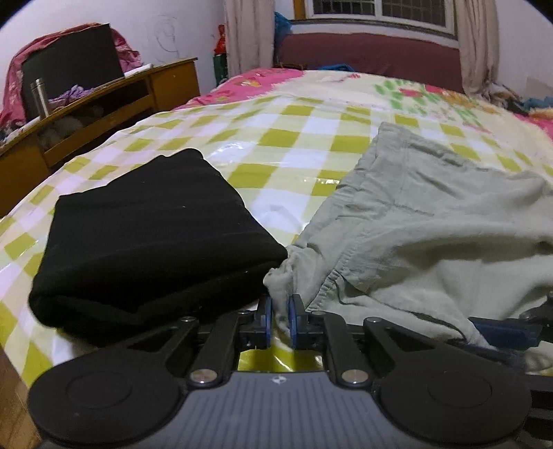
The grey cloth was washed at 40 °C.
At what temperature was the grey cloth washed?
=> The grey cloth was washed at 40 °C.
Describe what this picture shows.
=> A black gripper is at a bunched grey cloth on a yellow-and-white checked surface, with a black fabric item beside it and curtains in the background.
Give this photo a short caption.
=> Robot gripper handling grey fabric
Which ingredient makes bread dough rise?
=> Yeast
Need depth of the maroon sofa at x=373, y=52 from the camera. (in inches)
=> Depth: 61.0 inches.
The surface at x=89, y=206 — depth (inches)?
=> That's 8.0 inches.
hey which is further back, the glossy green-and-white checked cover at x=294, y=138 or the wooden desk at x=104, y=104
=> The wooden desk, it's more distant.
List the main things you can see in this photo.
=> Grey cloth, black fabric item, checked cover, wooden furniture, curtains
